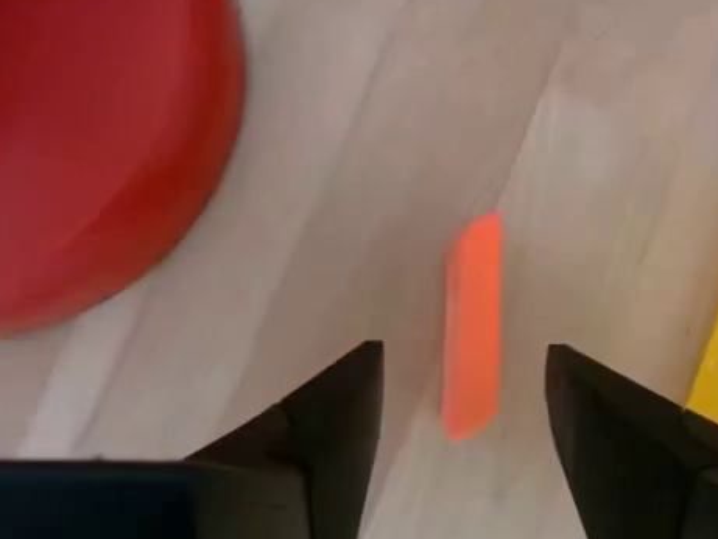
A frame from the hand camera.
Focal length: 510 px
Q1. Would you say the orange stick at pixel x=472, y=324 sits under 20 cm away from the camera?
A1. Yep

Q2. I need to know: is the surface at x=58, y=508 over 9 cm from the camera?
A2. Nope

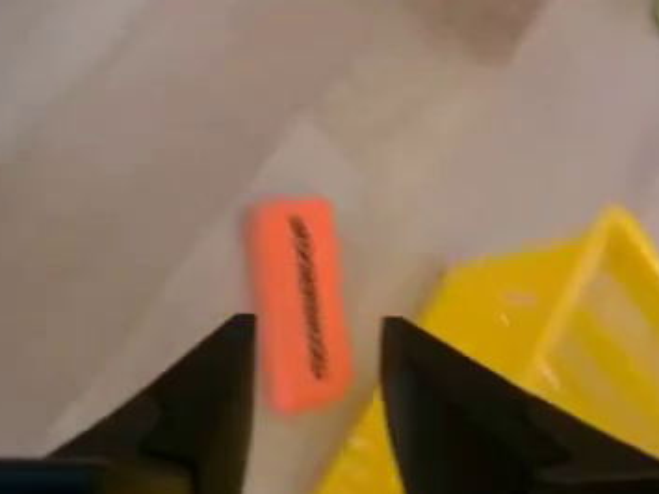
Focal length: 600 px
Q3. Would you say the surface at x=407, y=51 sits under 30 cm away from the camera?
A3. Yep

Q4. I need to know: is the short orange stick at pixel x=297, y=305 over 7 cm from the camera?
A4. Yep

